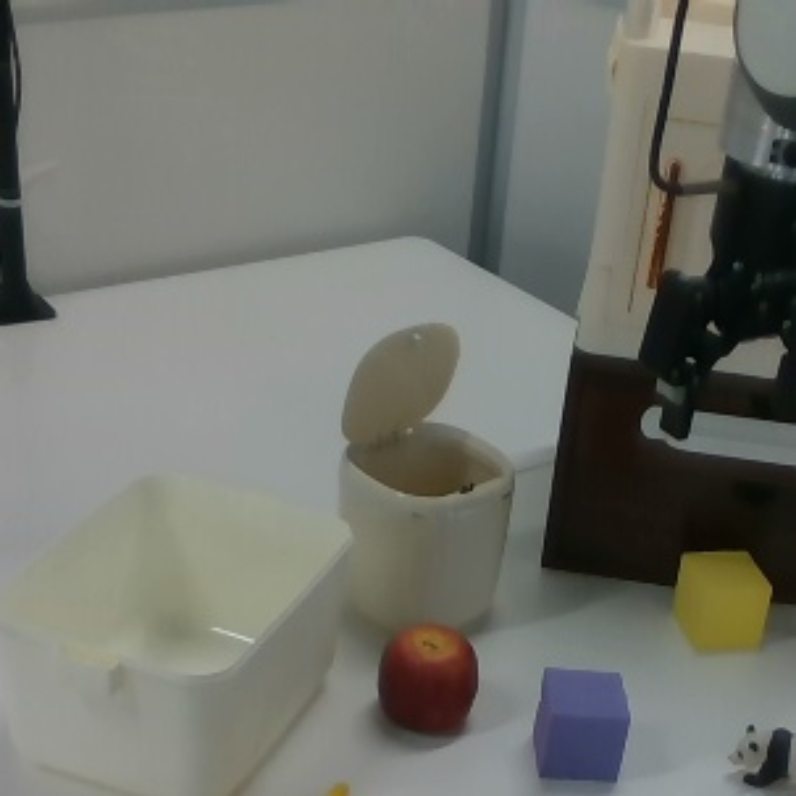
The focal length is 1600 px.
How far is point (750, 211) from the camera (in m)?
0.909
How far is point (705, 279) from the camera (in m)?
0.937
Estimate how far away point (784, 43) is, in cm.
73.7
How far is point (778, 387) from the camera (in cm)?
103.2
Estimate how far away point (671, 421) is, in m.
0.976
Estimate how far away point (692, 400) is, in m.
0.970
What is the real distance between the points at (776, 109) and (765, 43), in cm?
3.4
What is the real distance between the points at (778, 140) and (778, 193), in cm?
3.1
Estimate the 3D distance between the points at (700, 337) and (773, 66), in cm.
22.9
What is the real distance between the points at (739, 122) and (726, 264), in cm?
8.1
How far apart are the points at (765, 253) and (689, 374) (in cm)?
8.3
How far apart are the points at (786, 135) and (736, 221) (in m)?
0.061
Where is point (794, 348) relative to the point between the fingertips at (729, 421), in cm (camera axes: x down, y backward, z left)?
-4.6, 0.0, -4.1
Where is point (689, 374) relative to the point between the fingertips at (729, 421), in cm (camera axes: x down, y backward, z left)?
-2.0, 5.9, 3.4
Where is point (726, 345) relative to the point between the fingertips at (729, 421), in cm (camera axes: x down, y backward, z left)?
-3.7, 6.3, 1.2
